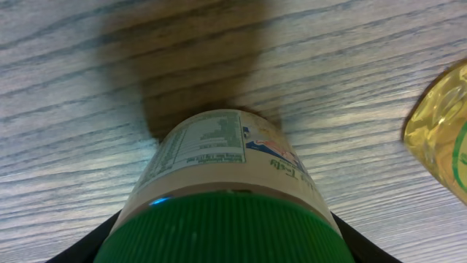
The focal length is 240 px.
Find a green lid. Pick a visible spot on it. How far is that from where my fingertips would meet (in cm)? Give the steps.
Where the fingertips would meet: at (230, 217), depth: about 9.5 cm
Green lid: at (220, 226), depth: about 5.1 cm
Forward = object depth - fingertip depth = 5.1 - 9.5 = -4.4 cm
Right of the fingertips: about -0.2 cm
Down from the fingertips: about -1.4 cm
Straight-line distance = sqrt(forward^2 + right^2 + down^2) = sqrt((-4.4)^2 + (-0.2)^2 + (-1.4)^2) = 4.6 cm
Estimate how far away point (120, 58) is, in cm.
8.8
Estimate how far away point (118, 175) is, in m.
0.121
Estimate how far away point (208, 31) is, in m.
0.087
